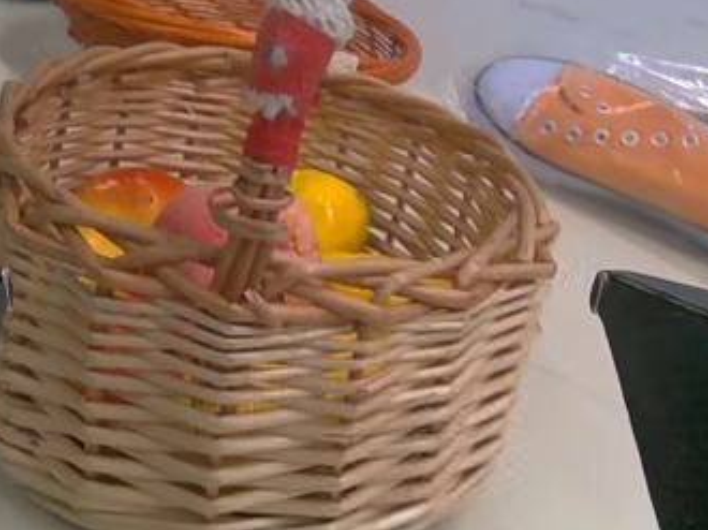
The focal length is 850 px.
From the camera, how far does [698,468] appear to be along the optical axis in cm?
8.4

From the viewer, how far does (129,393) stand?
0.217 metres

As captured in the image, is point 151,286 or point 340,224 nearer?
point 151,286

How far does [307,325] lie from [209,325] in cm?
2.5

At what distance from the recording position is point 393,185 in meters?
0.391

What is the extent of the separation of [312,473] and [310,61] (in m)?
0.116

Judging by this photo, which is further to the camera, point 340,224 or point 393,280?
point 340,224

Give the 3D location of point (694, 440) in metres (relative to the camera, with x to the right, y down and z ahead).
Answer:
(0.032, 0.017, 0.085)

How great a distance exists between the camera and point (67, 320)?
0.212 metres

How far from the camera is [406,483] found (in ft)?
0.864

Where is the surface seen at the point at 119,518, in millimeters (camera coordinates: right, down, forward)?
(-67, 72, 236)

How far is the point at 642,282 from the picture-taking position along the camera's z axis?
10.0 centimetres

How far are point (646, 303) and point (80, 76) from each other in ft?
0.916

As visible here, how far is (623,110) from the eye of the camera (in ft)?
2.059

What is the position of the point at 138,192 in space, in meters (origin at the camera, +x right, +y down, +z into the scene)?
(-0.088, -0.030, 0.340)

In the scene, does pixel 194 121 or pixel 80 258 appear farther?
pixel 194 121

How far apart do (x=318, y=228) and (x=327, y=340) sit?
15.7 centimetres

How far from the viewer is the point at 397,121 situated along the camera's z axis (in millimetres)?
390

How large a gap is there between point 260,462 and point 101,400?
0.156ft

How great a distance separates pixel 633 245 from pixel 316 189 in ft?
0.945

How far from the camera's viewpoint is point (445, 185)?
37.4 cm
